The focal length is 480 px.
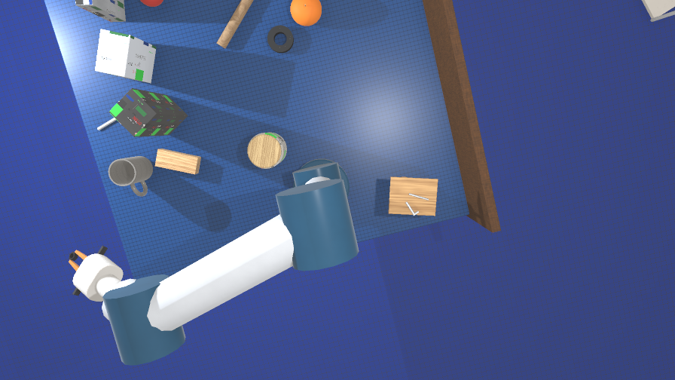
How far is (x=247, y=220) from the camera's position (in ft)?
4.118

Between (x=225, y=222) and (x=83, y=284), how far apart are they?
41.2cm

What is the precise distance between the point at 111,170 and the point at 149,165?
0.099 metres

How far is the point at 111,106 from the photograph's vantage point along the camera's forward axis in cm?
121.3

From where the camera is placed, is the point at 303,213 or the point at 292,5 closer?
the point at 303,213

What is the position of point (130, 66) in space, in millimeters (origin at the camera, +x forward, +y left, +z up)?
(1072, 464, 276)

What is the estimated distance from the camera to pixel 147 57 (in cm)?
115.2

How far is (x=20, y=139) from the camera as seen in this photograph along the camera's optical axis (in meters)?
2.137

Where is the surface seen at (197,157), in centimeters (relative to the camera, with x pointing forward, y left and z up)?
(120.0, 35.1, 8.0)

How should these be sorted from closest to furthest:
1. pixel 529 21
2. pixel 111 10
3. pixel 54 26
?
pixel 111 10 < pixel 54 26 < pixel 529 21

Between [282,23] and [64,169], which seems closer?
[282,23]

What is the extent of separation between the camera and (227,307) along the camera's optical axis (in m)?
2.251

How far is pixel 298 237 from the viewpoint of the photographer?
0.717 meters

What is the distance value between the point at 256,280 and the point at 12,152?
1.944 m

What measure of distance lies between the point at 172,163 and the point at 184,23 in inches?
13.78

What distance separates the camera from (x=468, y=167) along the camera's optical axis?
1.149 meters

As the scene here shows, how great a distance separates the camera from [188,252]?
1.265 metres

